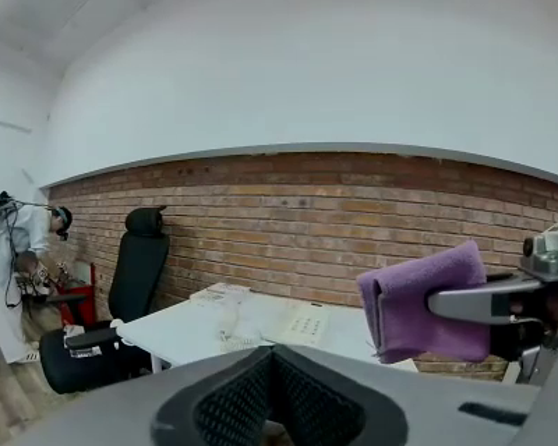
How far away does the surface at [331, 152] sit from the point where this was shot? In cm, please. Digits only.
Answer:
95
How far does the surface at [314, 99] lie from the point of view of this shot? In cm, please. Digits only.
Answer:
84
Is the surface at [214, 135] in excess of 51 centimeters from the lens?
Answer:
Yep.
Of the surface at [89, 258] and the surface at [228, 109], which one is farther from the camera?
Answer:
surface at [89, 258]
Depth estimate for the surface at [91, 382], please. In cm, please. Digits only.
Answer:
54
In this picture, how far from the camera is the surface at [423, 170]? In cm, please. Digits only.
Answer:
84
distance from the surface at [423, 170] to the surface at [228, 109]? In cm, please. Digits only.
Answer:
94
